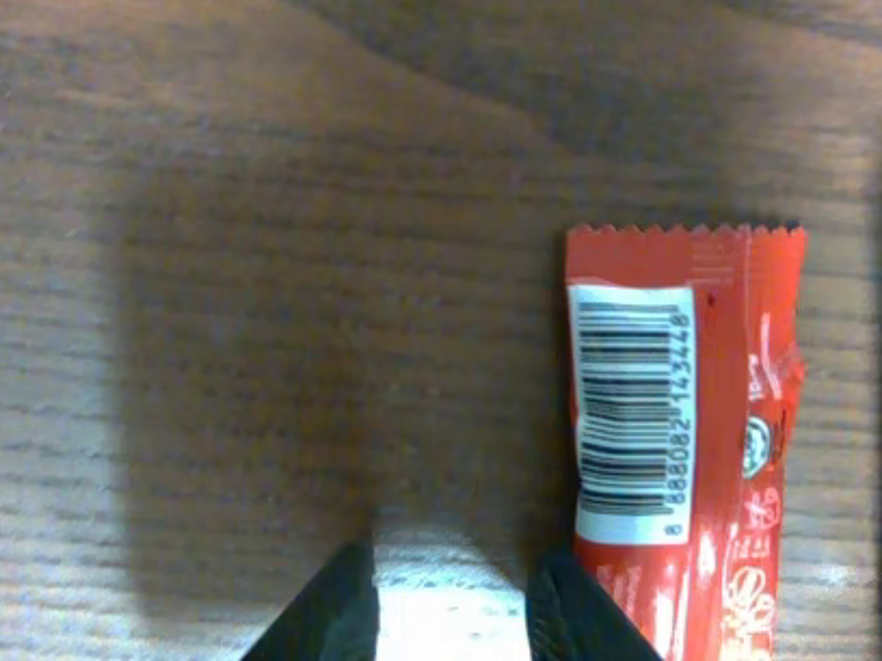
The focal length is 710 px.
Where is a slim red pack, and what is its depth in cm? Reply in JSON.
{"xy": [684, 292], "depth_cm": 8.7}
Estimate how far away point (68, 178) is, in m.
0.083
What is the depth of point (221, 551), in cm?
9.3
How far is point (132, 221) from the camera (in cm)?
8.4
